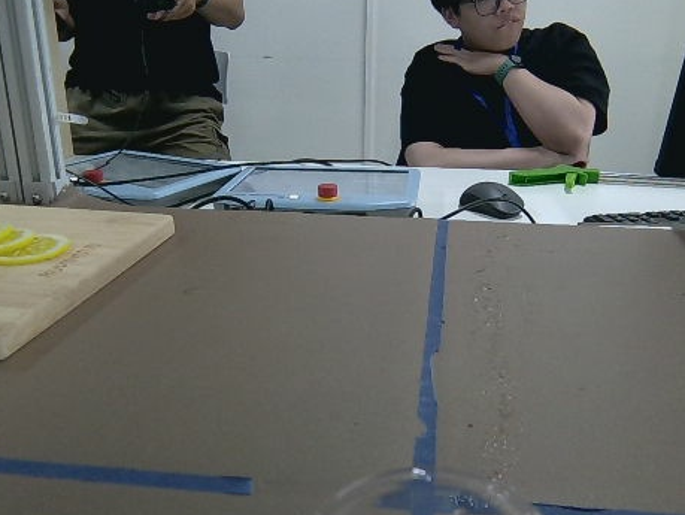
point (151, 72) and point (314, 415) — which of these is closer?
point (314, 415)

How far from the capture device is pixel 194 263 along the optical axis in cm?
54.1

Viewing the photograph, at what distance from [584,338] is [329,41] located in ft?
7.197

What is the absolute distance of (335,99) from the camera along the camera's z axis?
2.513 meters

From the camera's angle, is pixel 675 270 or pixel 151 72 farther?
pixel 151 72

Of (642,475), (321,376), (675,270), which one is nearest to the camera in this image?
(642,475)

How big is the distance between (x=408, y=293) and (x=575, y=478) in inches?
8.36

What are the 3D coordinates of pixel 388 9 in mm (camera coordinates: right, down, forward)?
(160, -856, 2391)

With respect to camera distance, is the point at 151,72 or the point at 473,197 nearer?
the point at 473,197

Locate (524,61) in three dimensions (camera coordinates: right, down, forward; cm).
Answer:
(39.8, -42.7, 149.9)

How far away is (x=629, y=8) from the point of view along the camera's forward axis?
7.565 ft

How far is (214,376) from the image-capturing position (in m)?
0.378

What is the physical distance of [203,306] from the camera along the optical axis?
0.465 metres

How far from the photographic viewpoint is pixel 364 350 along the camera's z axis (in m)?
0.407

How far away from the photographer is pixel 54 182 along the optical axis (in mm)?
667

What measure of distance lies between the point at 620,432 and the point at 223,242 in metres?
0.364

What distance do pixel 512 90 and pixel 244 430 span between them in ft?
4.142

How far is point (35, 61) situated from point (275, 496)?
504 millimetres

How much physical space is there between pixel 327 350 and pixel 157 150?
1.336m

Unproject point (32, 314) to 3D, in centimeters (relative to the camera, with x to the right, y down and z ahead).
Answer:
(-18.4, 3.4, 41.6)

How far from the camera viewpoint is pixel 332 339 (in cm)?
42.0

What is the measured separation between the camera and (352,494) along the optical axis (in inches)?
11.21

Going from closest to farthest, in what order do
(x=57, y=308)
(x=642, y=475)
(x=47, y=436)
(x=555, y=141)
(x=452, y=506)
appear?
(x=452, y=506), (x=642, y=475), (x=47, y=436), (x=57, y=308), (x=555, y=141)
